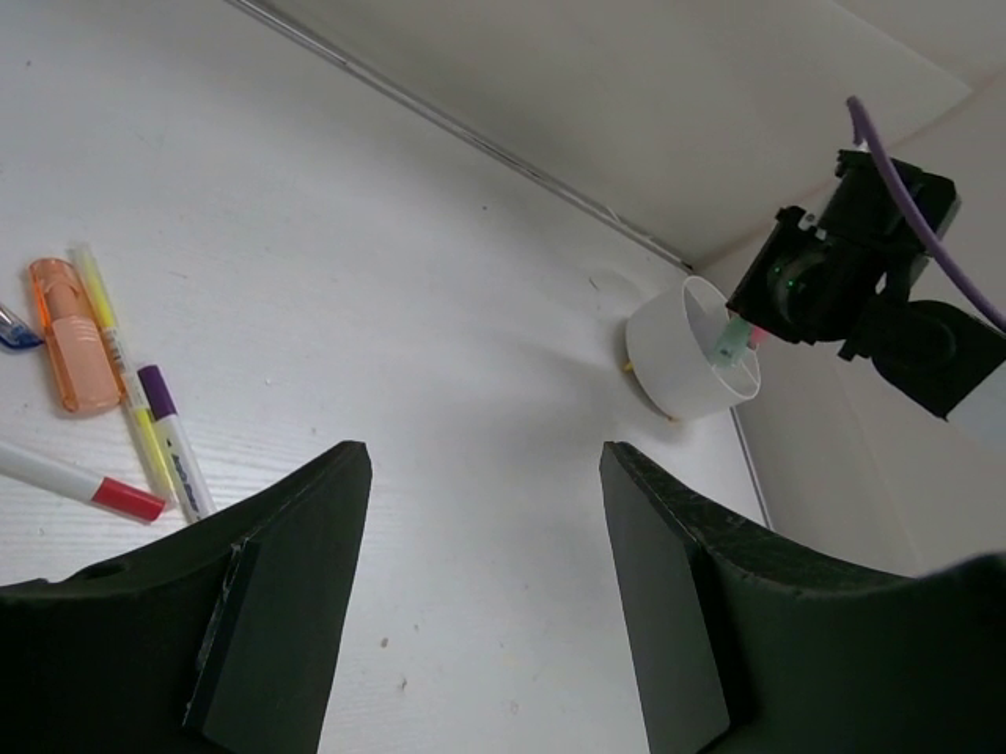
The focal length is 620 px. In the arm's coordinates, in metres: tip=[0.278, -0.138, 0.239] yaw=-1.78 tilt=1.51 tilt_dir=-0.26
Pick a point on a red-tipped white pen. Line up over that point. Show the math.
Red-tipped white pen: pixel (68, 479)
Spot straight below the gripper: (172, 627)
Offset right in the image ≈ -0.065 m
Offset up in the image ≈ 0.055 m
Image right, in the arm's axes = (cos(yaw), sin(yaw)) = (cos(-1.78), sin(-1.78)) = (-0.208, -0.978)
Image up, in the arm's axes = (-sin(yaw), cos(yaw)) = (0.978, -0.208)
Move = offset right × image right + offset up × image up = -0.065 × (-0.208, -0.978) + 0.055 × (0.978, -0.208) = (0.067, 0.052) m
Target = tip + move = (0.278, -0.138) + (0.067, 0.052) = (0.345, -0.086) m
Distance to move = √(0.067² + 0.052²) = 0.085 m
Lined up before moving (within 0.02 m)? 0.085 ≥ 0.02, so no
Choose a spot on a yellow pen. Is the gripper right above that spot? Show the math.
Yellow pen: pixel (137, 409)
Spot straight below the gripper: (172, 627)
Offset right in the image ≈ -0.049 m
Offset up in the image ≈ 0.100 m
Image right, in the arm's axes = (cos(yaw), sin(yaw)) = (cos(-1.78), sin(-1.78)) = (-0.208, -0.978)
Image up, in the arm's axes = (-sin(yaw), cos(yaw)) = (0.978, -0.208)
Move = offset right × image right + offset up × image up = -0.049 × (-0.208, -0.978) + 0.100 × (0.978, -0.208) = (0.108, 0.027) m
Target = tip + move = (0.278, -0.138) + (0.108, 0.027) = (0.386, -0.111) m
Distance to move = √(0.108² + 0.027²) = 0.111 m
Lined up (within 0.02 m)? 0.111 ≥ 0.02, so no
